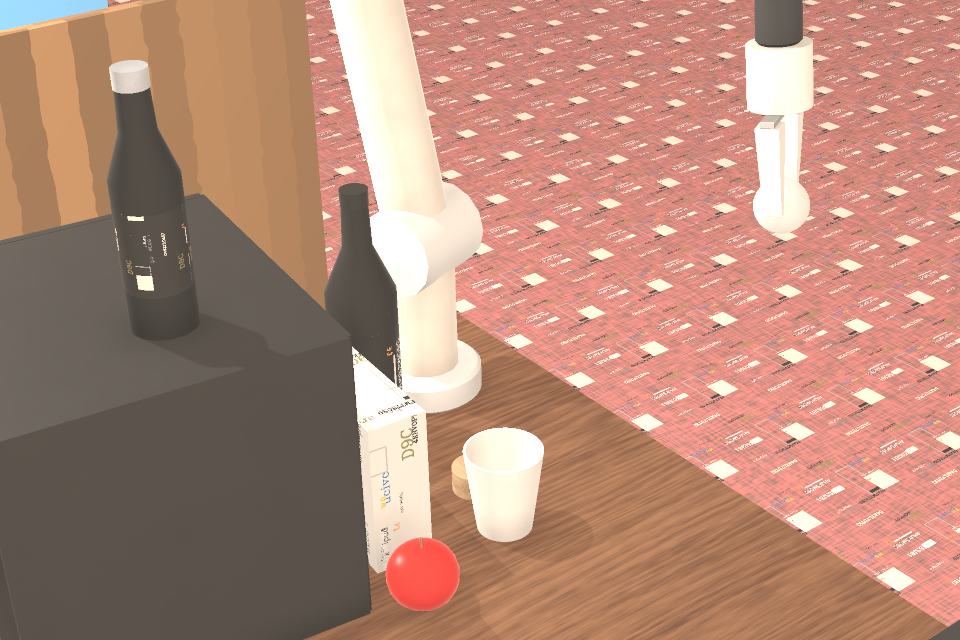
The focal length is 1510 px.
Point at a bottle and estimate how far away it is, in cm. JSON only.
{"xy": [149, 215], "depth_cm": 121.3}
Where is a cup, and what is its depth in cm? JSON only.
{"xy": [508, 491], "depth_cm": 145.7}
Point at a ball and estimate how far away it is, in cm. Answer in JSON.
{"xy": [791, 209], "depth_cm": 136.4}
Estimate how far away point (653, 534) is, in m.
1.503
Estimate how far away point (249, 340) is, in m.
1.265
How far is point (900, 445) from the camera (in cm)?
275.1
